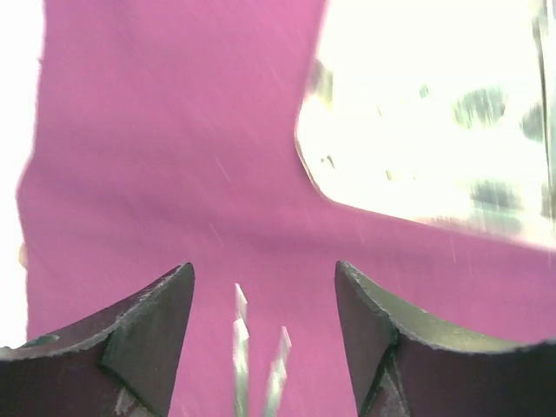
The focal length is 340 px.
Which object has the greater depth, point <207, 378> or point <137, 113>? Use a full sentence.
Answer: Given point <207, 378> and point <137, 113>, the farther one from the lens is point <207, 378>.
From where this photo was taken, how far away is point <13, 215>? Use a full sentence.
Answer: The range from the camera to point <13, 215> is 251 mm.
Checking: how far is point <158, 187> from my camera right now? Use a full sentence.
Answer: In this image, the depth of point <158, 187> is roughly 250 mm.
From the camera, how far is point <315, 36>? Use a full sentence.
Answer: The picture puts point <315, 36> at a depth of 234 mm.
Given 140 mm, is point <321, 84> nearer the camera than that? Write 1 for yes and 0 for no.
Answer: 0
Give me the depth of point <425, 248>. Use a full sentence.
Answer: Point <425, 248> sits 265 mm from the camera.
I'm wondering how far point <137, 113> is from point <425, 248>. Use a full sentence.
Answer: The distance separating point <425, 248> and point <137, 113> is roughly 238 mm.
